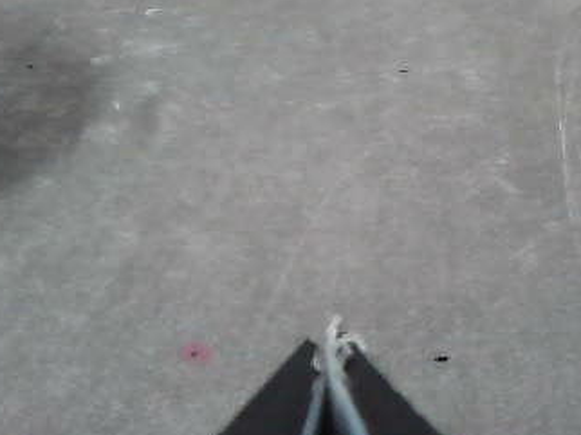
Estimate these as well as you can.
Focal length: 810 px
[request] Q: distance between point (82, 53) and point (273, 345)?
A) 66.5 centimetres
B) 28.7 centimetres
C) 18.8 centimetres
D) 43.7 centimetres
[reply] B) 28.7 centimetres
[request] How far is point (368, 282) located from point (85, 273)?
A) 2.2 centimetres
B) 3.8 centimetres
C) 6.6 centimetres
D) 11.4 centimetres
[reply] D) 11.4 centimetres
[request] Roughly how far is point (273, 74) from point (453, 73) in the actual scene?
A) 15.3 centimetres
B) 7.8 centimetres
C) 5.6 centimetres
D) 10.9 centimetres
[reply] D) 10.9 centimetres
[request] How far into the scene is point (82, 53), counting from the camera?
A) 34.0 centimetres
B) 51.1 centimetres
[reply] B) 51.1 centimetres
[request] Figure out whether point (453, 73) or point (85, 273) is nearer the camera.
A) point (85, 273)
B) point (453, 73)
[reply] A) point (85, 273)
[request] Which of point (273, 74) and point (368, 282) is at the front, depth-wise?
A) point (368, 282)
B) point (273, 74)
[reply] A) point (368, 282)
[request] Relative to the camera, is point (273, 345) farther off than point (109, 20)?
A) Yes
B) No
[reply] B) No
